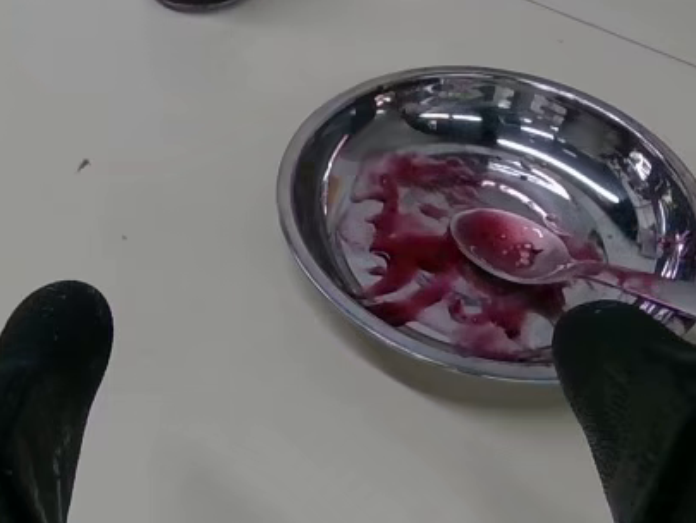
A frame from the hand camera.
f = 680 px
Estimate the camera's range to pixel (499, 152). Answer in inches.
11 inches
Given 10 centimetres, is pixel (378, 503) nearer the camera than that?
no
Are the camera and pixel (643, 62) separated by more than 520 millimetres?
no
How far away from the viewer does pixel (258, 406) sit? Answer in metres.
0.21 metres
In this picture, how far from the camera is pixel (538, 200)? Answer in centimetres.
26 centimetres
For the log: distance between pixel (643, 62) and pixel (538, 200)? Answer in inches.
5 inches
